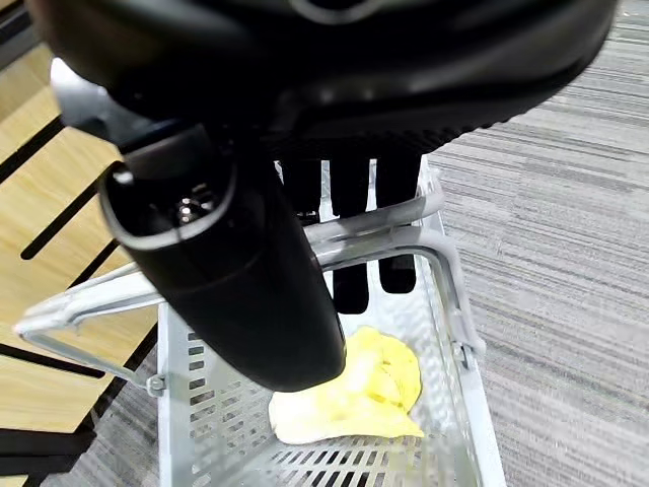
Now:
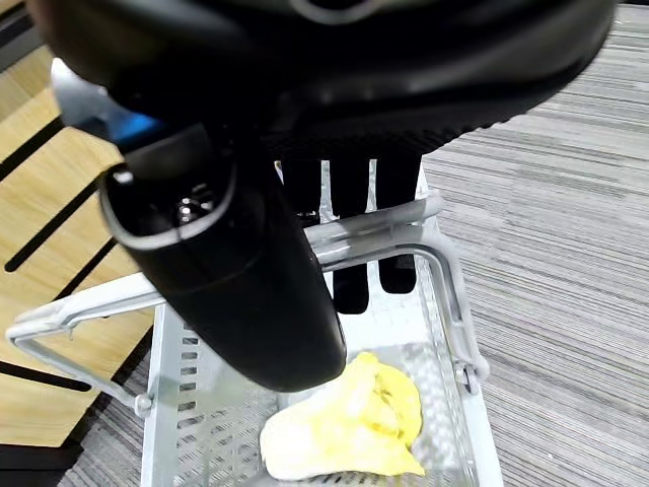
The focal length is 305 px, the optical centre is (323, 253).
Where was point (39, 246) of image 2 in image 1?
[54, 234]
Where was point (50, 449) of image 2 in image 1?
[63, 435]
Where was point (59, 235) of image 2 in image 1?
[73, 225]
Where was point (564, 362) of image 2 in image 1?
[570, 354]
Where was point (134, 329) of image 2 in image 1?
[144, 319]
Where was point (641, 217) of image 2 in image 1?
[647, 212]
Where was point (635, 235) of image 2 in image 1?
[641, 230]
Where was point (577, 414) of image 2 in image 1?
[582, 404]
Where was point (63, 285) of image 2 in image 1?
[77, 274]
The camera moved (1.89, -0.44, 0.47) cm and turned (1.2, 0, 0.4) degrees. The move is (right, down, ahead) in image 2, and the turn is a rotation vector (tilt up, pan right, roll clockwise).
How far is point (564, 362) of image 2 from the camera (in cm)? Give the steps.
In image 1: (570, 354)
Lens distortion: small
Without the rotation = (570, 354) rotated by (-1.2, 0, -0.4) degrees = (572, 359)
Shift in x = 572 - 564 = 8 px, too small to triangulate
Estimated depth ≈ 54.4 cm
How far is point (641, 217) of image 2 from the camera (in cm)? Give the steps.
In image 1: (647, 212)
Lens distortion: small
Without the rotation = (647, 212) rotated by (-1.2, 0, -0.4) degrees = (646, 216)
Shift in x = 646 - 641 = 5 px, too small to triangulate
Estimated depth ≈ 66.6 cm
